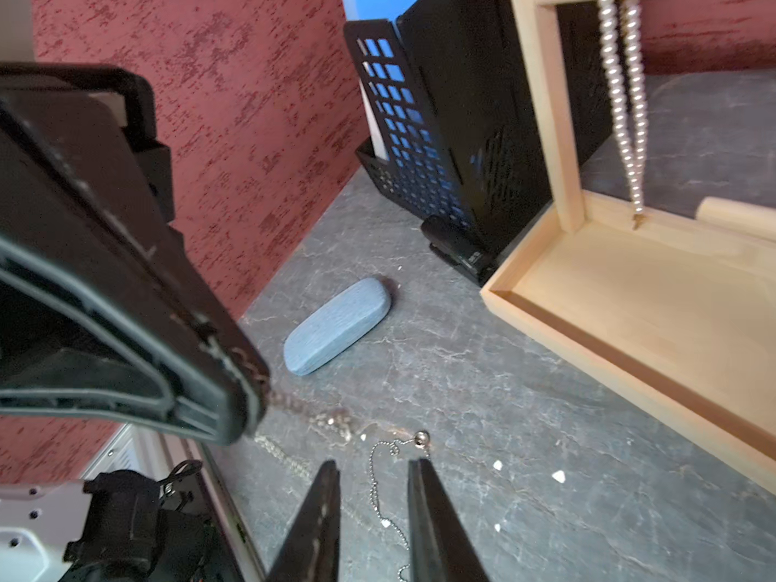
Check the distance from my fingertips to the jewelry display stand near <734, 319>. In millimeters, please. 354 mm.
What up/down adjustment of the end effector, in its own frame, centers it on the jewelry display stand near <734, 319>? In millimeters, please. 76 mm down.
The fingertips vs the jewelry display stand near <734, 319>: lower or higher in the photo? Lower.
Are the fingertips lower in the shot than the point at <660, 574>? No.
